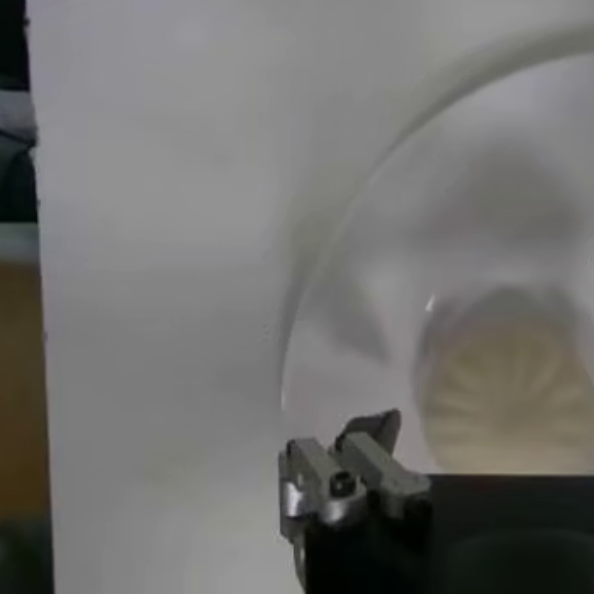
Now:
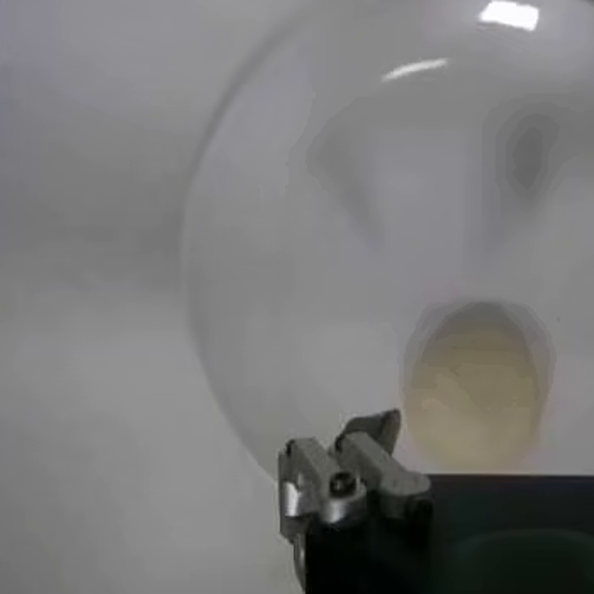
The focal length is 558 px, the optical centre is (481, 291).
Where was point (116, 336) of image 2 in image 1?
[215, 526]
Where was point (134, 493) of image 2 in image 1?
out of view
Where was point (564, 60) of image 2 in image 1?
out of view
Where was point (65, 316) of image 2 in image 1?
[155, 510]
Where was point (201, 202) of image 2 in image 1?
[299, 367]
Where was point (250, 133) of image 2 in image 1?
[347, 277]
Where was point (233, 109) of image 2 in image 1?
[326, 254]
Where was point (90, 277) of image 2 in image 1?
[179, 461]
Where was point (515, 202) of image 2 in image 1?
out of view
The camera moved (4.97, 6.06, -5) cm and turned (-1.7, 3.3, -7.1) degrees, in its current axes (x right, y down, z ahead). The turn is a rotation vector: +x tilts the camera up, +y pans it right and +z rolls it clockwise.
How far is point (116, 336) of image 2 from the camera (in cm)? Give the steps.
In image 1: (215, 526)
Lens distortion: small
Corrected for the turn = (215, 526) rotated by (1.7, -3.3, 7.1) degrees = (151, 477)
Shift in y = 477 - 336 = 141 px
Pixels from centre = 477 - 291 = 186 px
Depth = (focal length * move down - pixels from centre * move ahead) / shift = (558 * 6.06 - 186 * (-5)) / 141 = (3381.48 - (-930)) / 141 = 4311.48 / 141 = 30.6 cm
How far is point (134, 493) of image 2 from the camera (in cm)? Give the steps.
In image 1: out of view, so can't triangulate
Depth by eye: about 31.2 cm
